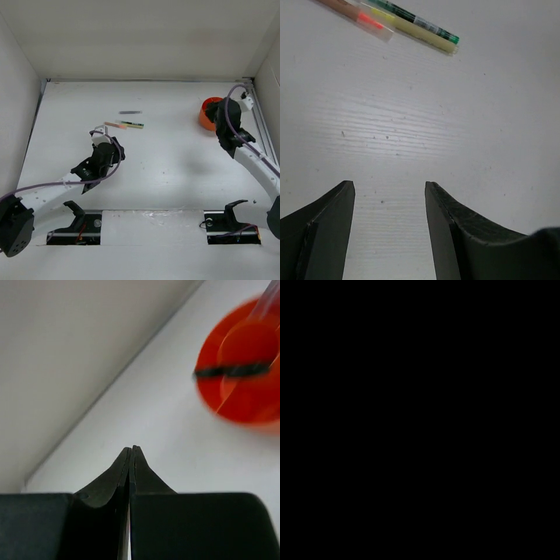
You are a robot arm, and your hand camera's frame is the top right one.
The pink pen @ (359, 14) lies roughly 19.0 cm from the fingertips.
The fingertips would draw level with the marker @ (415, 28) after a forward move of 19.9 cm.
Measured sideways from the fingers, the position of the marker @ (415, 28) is 2.5 cm right.
